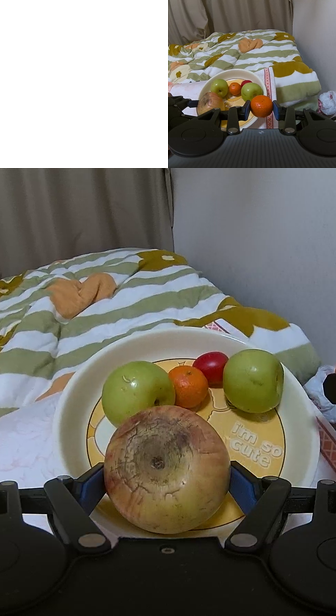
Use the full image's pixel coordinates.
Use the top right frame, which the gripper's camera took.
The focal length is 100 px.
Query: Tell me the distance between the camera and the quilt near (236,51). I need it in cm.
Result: 73.3 cm
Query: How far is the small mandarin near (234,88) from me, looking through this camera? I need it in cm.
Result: 26.0 cm
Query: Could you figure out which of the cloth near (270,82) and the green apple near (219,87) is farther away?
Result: the cloth
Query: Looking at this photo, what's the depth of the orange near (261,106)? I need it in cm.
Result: 12.0 cm
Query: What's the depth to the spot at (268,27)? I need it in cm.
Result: 118.6 cm
